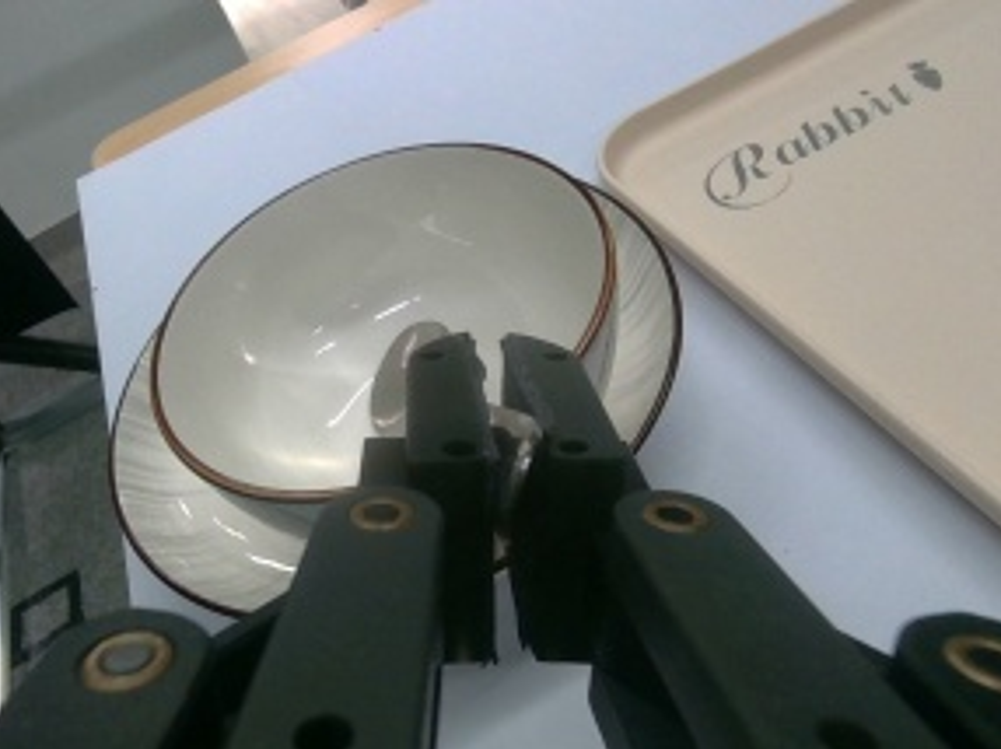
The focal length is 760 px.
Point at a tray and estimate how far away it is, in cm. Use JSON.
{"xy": [904, 176], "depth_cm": 25.4}
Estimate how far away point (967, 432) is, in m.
0.193
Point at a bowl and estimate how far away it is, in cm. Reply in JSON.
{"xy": [453, 236], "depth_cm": 22.1}
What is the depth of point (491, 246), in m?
0.216
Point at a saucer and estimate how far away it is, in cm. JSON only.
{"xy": [215, 537], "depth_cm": 21.4}
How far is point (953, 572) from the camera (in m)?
0.175
